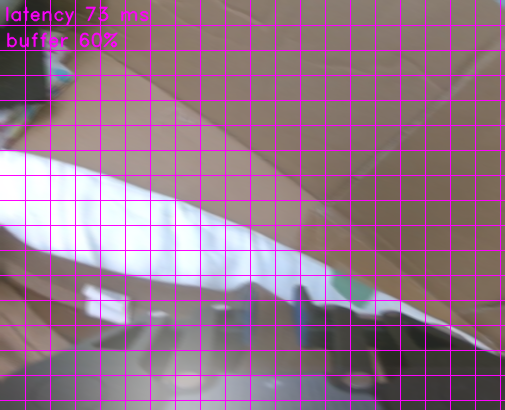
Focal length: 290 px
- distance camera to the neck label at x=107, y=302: 5.1 in
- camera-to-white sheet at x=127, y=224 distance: 6.4 in
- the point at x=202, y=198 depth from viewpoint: 8.5 in
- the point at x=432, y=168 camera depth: 6.8 in
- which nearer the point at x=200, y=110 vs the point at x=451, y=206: the point at x=451, y=206
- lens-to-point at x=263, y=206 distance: 9.0 in
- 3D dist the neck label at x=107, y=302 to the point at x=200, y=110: 7.0 in
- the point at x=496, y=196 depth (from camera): 5.9 in
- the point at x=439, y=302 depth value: 10.0 in
